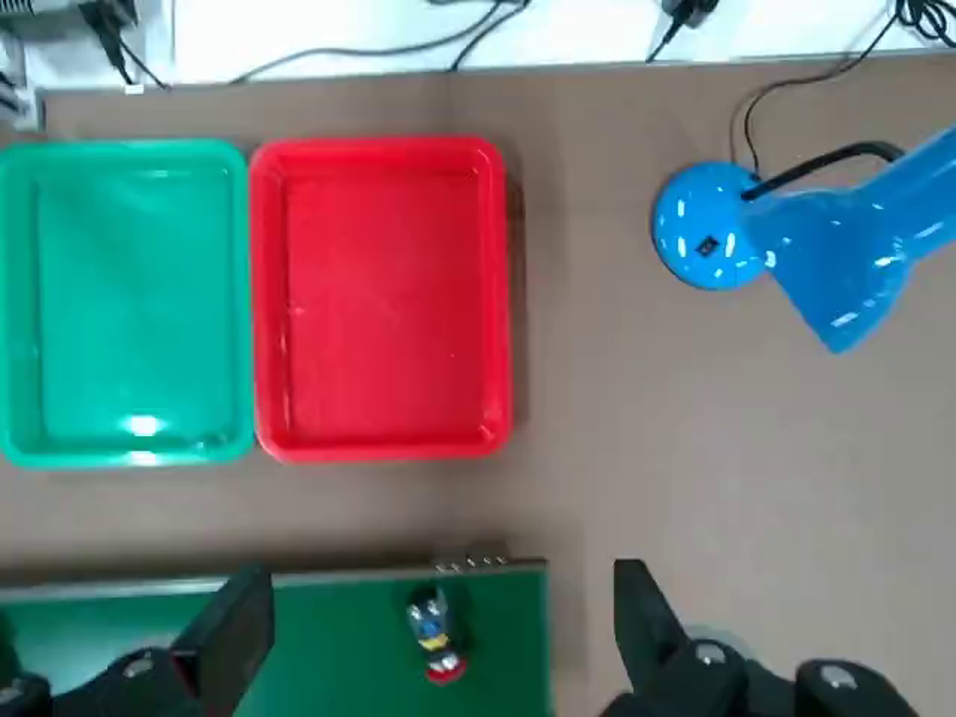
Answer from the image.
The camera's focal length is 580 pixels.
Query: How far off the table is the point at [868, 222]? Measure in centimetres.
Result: 31.4
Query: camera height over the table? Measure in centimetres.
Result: 62.9
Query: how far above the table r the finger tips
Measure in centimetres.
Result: 47.3
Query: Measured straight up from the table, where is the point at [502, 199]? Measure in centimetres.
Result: 3.3
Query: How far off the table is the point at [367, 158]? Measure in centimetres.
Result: 2.1
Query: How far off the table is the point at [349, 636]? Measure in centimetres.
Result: 6.6
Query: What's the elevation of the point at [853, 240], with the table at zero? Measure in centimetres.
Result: 31.1
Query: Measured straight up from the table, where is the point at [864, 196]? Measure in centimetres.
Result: 31.3
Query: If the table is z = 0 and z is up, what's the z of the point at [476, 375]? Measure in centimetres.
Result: 0.0
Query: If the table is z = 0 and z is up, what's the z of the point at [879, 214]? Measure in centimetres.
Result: 31.6
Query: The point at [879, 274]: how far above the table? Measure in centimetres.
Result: 30.9
